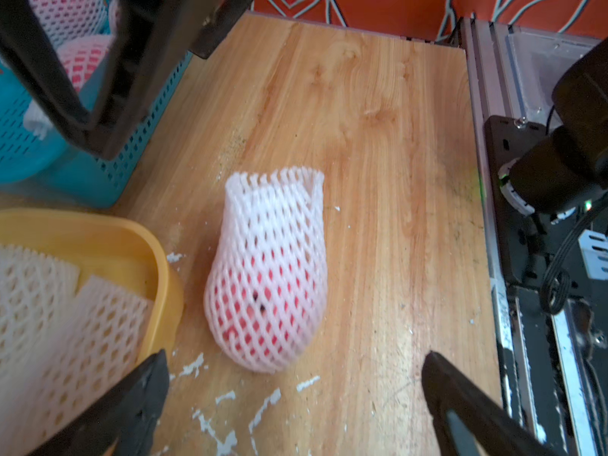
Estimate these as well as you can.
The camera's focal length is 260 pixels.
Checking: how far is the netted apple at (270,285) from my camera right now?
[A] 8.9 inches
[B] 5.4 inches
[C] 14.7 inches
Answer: [B] 5.4 inches
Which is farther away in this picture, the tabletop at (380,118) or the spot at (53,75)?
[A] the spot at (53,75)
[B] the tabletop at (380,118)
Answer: [B] the tabletop at (380,118)
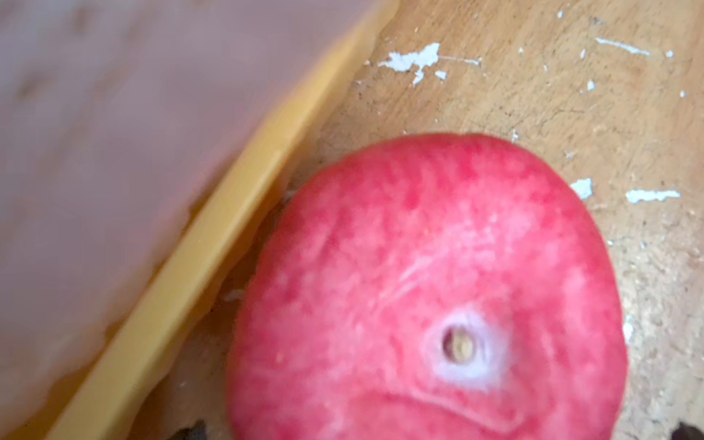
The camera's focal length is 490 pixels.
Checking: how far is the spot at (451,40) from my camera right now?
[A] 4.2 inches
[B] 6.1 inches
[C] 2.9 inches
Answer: [B] 6.1 inches
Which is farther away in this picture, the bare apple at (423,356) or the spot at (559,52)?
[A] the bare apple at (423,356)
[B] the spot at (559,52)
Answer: [B] the spot at (559,52)
